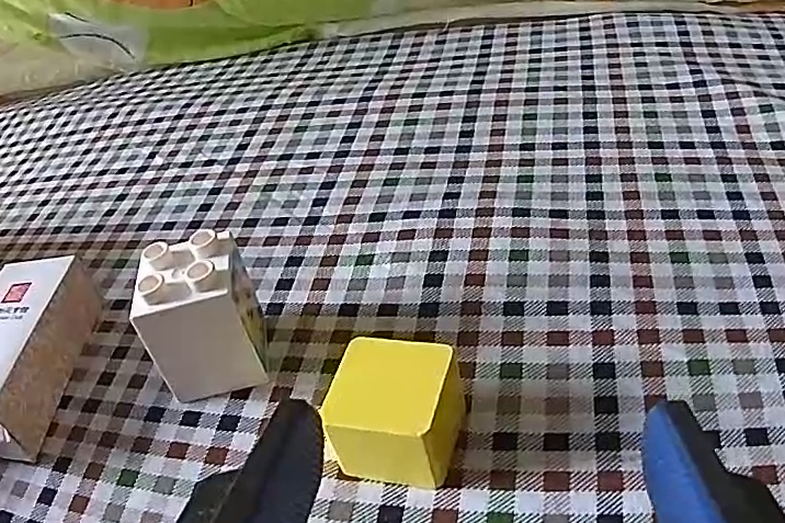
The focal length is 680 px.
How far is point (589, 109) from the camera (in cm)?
30.2
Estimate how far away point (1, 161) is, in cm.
34.9
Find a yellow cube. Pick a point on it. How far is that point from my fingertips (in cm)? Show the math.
Where the fingertips would meet: pixel (484, 424), depth ≈ 12.9 cm
Yellow cube: pixel (393, 411), depth ≈ 15.5 cm
Ahead = object depth − fingertip depth = 15.5 − 12.9 = 2.6 cm
Right of the fingertips ≈ -2.1 cm
Down from the fingertips ≈ 0.4 cm
Straight-line distance = √(ahead² + right² + down²) = √(2.6² + (-2.1)² + 0.4²) = 3.4 cm
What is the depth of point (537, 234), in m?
0.236
